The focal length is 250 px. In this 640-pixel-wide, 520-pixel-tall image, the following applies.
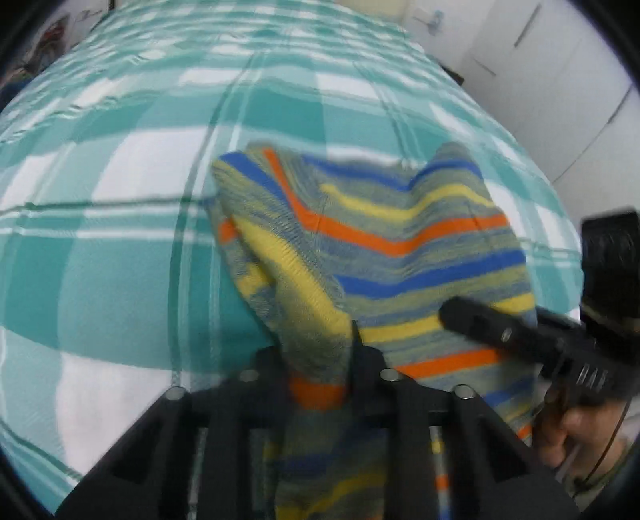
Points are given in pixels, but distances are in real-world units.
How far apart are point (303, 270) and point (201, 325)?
5.8 cm

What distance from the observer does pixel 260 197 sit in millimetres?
122

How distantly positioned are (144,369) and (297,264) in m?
0.094

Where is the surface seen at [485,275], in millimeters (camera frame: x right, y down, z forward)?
(111, 6, 136)

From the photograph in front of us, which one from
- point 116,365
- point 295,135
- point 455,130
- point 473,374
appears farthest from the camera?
point 455,130

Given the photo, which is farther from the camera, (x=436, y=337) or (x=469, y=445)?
(x=436, y=337)

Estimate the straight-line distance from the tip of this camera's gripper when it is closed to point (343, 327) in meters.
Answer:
0.032

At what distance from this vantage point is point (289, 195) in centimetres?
13.6

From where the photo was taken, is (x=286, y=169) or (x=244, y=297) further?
(x=286, y=169)

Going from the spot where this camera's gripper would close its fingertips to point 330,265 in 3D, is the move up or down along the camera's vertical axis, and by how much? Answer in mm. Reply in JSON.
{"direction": "up", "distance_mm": 34}

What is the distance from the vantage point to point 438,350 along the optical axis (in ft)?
0.396

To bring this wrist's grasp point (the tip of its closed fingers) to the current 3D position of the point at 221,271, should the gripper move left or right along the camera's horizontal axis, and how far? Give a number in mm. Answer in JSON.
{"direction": "left", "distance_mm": 50}

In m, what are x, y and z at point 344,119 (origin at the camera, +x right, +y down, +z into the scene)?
(0.027, -0.144, 0.213)

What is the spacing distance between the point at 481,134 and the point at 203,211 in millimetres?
465

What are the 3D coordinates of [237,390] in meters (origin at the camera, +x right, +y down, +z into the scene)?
(-0.027, 0.043, 0.074)

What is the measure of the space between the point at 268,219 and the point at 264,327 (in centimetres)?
5.2

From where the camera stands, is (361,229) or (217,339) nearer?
(217,339)

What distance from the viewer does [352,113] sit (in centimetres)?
22.2

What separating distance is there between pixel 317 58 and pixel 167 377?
1.568 feet

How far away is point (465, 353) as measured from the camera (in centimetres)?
11.9

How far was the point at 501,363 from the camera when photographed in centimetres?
11.4

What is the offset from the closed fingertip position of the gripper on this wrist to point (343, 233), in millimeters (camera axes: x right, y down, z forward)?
(16, -54, 13)

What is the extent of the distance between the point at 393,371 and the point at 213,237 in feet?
0.368

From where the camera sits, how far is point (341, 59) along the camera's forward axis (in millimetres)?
347

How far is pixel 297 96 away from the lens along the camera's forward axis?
21.5 cm

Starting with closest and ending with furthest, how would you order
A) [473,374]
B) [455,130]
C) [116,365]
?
[116,365] < [473,374] < [455,130]

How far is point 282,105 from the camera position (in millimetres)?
200
